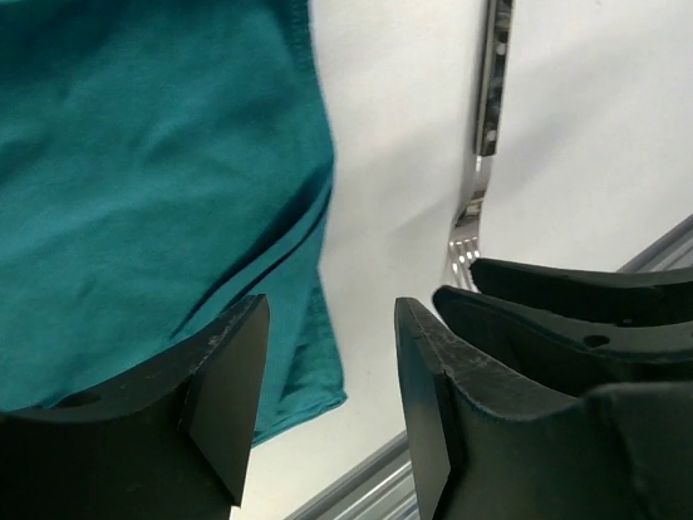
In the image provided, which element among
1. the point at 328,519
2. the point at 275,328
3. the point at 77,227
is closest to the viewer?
the point at 77,227

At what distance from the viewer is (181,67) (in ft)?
0.61

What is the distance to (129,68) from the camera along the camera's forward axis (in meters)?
0.18

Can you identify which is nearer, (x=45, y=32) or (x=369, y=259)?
(x=45, y=32)

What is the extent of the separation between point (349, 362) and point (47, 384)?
0.16 metres

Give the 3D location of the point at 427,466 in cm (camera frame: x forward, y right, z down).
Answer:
(9.7, 1.6, 4.1)

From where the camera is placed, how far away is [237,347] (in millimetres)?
113

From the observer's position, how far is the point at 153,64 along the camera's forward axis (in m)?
0.18

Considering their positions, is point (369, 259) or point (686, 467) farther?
point (369, 259)

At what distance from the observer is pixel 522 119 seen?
0.987ft

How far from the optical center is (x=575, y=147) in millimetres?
342

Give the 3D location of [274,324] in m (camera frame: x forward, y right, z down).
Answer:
(0.260, -0.038, 0.034)

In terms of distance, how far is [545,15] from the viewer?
275 mm

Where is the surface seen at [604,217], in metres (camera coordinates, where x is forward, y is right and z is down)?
(0.403, 0.214, -0.035)

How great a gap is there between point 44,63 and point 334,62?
0.11 metres

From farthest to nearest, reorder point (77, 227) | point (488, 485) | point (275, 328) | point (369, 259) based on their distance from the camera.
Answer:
1. point (369, 259)
2. point (275, 328)
3. point (77, 227)
4. point (488, 485)

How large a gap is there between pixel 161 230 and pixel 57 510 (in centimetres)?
17.0

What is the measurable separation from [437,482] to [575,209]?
1.114ft

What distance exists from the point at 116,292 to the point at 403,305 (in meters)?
0.14

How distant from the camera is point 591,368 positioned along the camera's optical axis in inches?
7.01

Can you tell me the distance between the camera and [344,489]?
36.6 centimetres

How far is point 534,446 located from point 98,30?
0.612 ft
